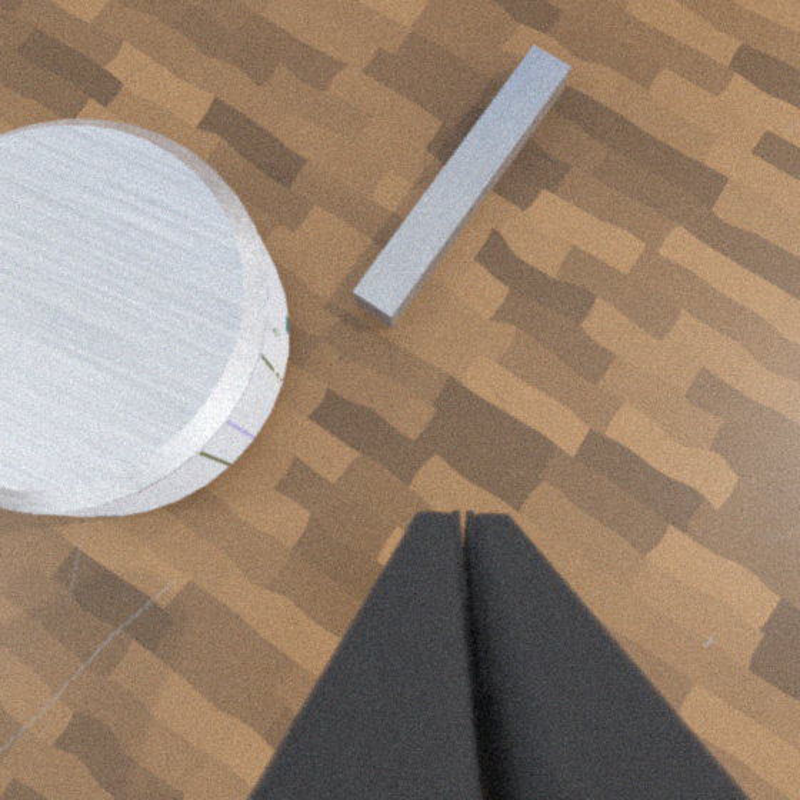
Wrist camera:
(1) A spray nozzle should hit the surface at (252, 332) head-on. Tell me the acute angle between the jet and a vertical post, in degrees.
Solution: 45 deg.
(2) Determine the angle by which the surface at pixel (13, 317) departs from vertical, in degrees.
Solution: 90 deg.
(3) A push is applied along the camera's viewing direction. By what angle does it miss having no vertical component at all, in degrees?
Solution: 79 deg.
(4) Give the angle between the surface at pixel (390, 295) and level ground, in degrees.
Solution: 0 deg.
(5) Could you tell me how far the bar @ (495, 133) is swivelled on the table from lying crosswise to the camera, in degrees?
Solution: 55 deg.
